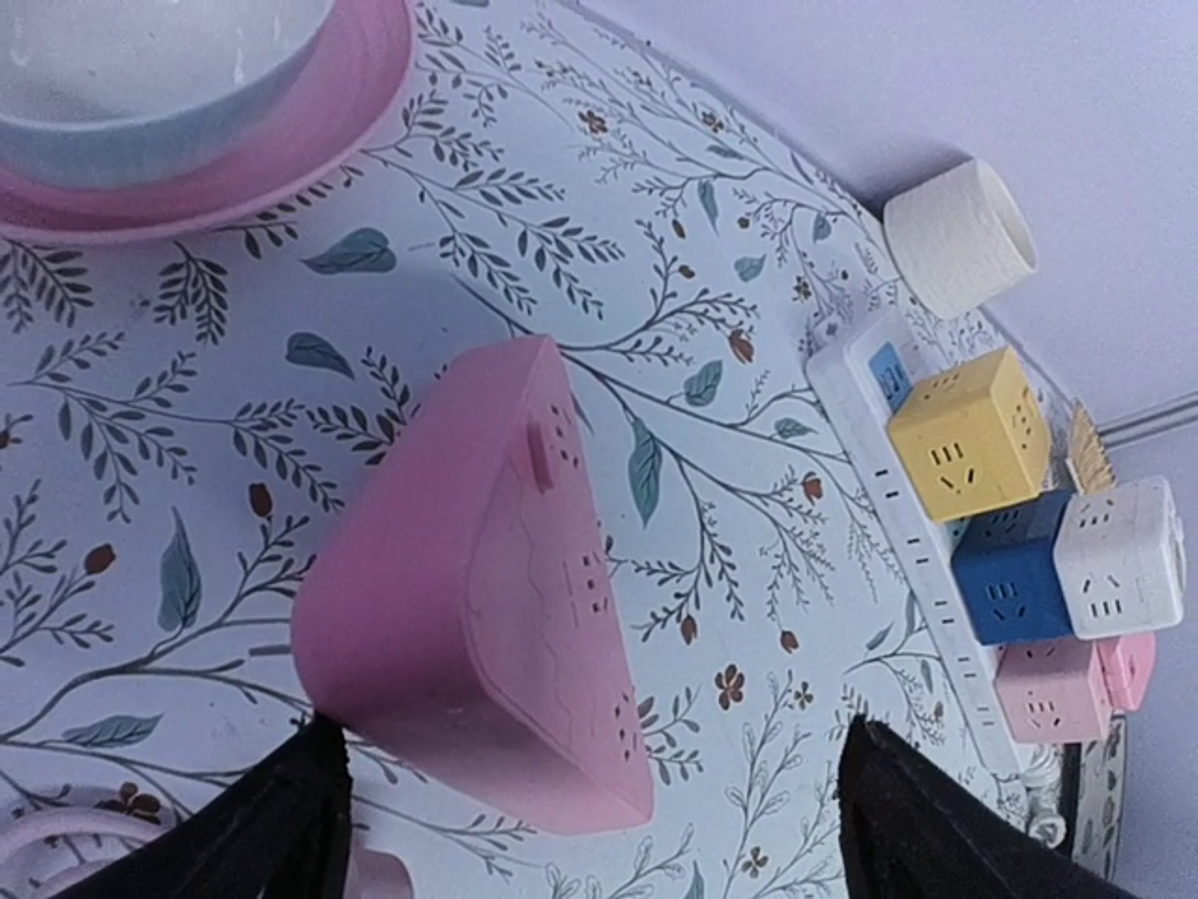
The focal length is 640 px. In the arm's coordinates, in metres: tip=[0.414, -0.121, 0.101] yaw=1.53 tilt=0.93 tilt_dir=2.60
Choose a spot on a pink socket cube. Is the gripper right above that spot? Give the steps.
Pink socket cube: pixel (1051, 684)
Where the gripper would land: (419, 710)
Error right in the picture ≈ 0.308 m
Error up in the picture ≈ -0.017 m (measured parallel to the ground, though from here the point appears above the landing spot)
Picture right, in the arm's axes = (cos(yaw), sin(yaw)) = (cos(1.53), sin(1.53)) = (0.041, 0.999)
Picture up, in the arm's axes = (-sin(yaw), cos(yaw)) = (-0.999, 0.041)
Move = error right × picture right + error up × picture up = 0.308 × (0.041, 0.999) + (-0.017) × (-0.999, 0.041) = (0.030, 0.307) m
New position = tip + move = (0.414, -0.121) + (0.030, 0.307) = (0.444, 0.186) m
Distance to move = √(0.030² + 0.307²) = 0.308 m
Lined up (within 0.02 m)? 0.308 ≥ 0.02, so no
